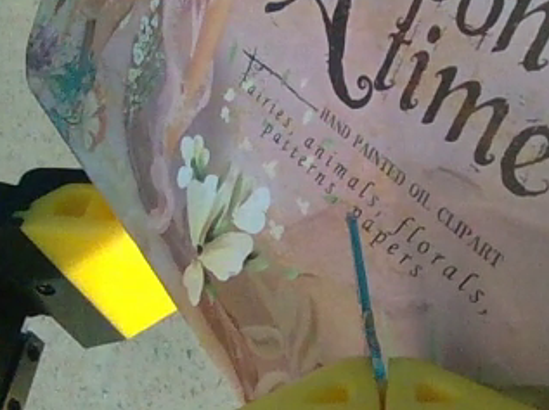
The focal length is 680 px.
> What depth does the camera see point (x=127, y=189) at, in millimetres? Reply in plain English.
Seen from the camera, point (x=127, y=189) lies at a depth of 177 millimetres.
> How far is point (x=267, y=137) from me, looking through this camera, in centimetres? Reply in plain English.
From the lens, point (x=267, y=137) is about 13.4 centimetres away.
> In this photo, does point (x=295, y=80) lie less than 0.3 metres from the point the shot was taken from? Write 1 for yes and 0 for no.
1
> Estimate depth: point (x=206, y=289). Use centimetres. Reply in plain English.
In camera coordinates, point (x=206, y=289) has a depth of 14.8 centimetres.
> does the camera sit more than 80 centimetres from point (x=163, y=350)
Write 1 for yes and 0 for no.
0
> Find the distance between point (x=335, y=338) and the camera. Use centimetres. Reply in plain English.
Seen from the camera, point (x=335, y=338) lies at a depth of 11.8 centimetres.
